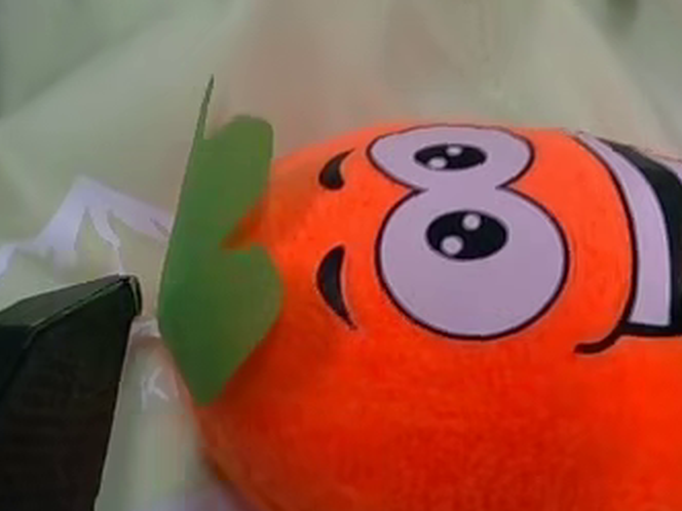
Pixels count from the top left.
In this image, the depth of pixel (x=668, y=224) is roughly 0.098 m.
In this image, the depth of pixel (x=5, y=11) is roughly 0.148 m.
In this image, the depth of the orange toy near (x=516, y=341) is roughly 0.088 m.
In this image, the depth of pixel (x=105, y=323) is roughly 0.092 m.
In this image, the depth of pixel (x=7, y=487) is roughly 0.068 m.
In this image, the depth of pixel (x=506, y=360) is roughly 0.088 m.
